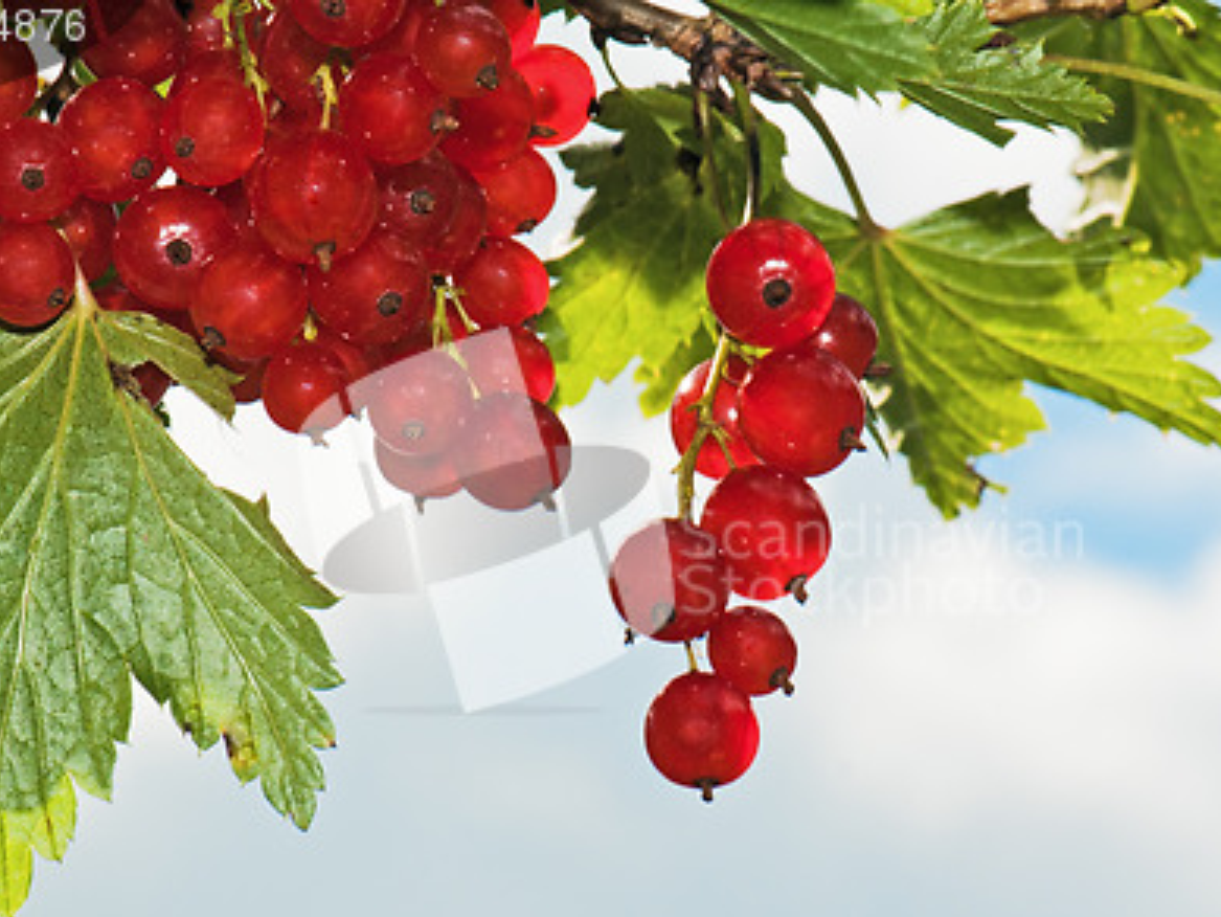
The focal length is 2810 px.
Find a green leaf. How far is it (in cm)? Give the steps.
Pixel: (1015, 331)
Edges: (789, 215), (1219, 384)
Size in pixels = √((1219 - 789)² + (384 - 215)²) = 462 px
Actual size ≈ 4.1 cm
Distance = focal length · actual size / size in pixels = 2810 · 4.1 / 462 = 24.9 cm
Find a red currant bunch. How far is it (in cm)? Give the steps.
Pixel: (754, 494)
Edges: (685, 783), (805, 230)
Size in pixels = √((805 - 685)² + (783 - 230)²) = 566 px
Actual size ≈ 3.8 cm
Distance = focal length · actual size / size in pixels = 2810 · 3.8 / 566 = 18.9 cm
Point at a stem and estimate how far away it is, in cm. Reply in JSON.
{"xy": [1210, 95], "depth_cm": 22.3}
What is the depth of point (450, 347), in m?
0.185
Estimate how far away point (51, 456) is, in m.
0.190
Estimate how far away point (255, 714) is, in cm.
19.0
